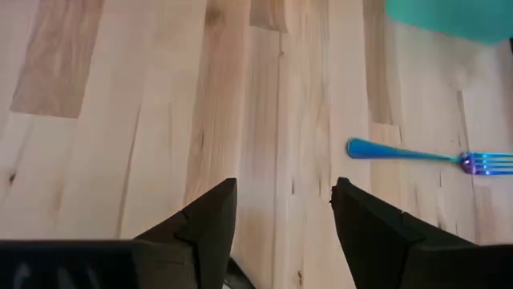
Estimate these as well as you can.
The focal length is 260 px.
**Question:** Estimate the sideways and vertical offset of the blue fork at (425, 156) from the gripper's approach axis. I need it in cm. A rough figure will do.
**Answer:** Shift 16 cm to the right and 5 cm down.

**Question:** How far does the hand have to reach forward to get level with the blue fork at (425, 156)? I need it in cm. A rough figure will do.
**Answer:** That'd be 16 cm.

